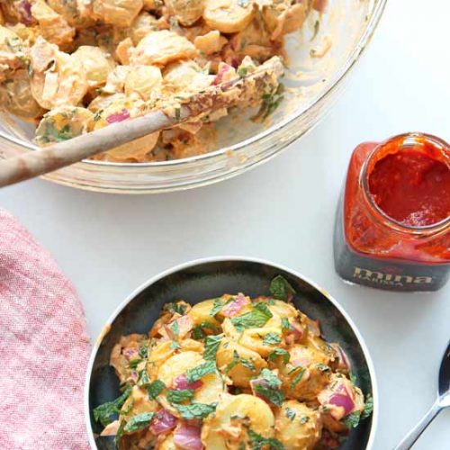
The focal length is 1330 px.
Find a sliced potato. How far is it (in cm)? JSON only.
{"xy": [162, 49], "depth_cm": 75.6}
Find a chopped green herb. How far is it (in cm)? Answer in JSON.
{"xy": [110, 408], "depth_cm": 71.6}
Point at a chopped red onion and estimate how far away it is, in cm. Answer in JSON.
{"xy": [184, 383], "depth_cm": 68.1}
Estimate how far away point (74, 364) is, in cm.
77.8
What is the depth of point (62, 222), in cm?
80.5
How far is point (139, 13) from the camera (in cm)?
78.2
